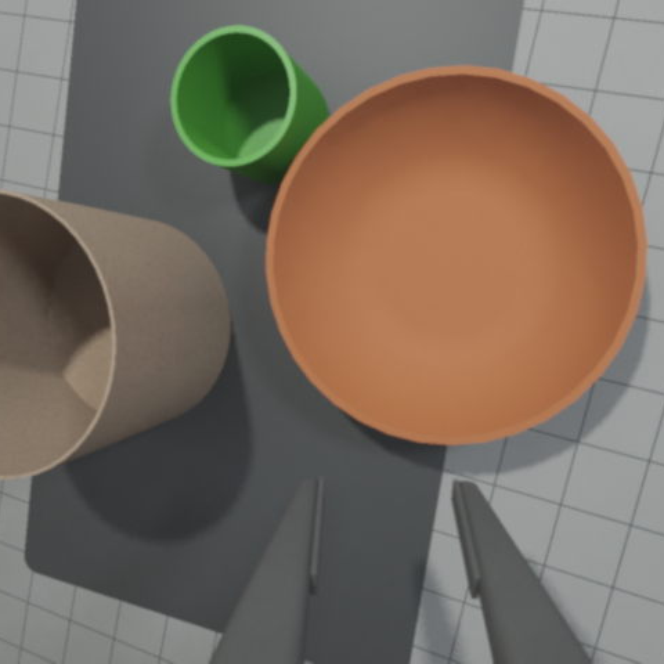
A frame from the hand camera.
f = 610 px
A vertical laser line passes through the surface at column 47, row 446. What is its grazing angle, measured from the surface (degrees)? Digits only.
0
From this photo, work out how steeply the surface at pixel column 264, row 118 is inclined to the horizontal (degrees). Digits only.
0
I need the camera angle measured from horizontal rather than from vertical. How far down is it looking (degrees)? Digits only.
73
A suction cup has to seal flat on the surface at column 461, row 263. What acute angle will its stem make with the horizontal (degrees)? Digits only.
90
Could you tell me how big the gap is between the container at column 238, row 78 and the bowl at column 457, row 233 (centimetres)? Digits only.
0.5
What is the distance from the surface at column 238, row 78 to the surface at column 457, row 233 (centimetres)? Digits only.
11.8
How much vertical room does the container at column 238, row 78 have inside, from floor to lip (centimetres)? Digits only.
4.2
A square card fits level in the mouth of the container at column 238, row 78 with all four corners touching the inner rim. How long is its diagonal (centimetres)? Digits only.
4.7
